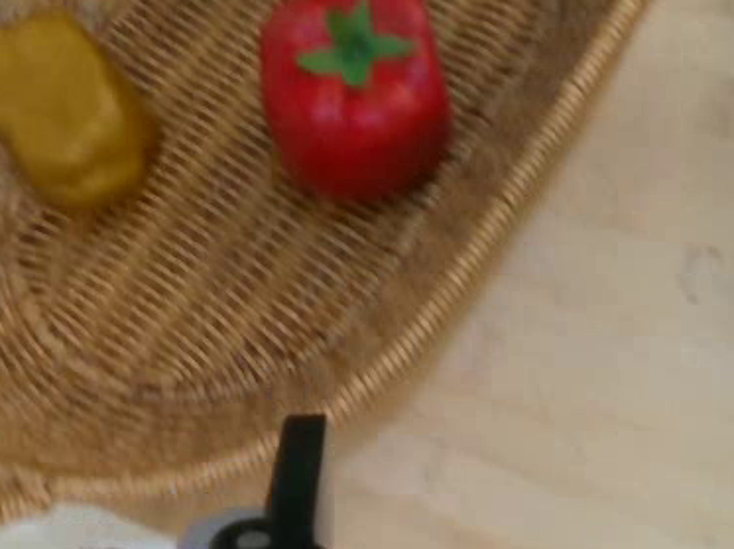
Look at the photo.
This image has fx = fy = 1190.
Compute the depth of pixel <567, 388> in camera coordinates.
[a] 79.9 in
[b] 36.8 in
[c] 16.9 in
c
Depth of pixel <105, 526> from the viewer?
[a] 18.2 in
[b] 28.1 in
a
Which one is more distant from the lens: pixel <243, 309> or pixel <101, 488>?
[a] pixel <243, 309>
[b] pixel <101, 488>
a
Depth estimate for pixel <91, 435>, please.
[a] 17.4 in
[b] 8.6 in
a
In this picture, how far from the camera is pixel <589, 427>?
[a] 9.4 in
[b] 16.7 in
b
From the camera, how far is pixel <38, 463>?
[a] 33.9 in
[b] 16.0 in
b
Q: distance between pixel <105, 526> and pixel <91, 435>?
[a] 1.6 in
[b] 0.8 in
a
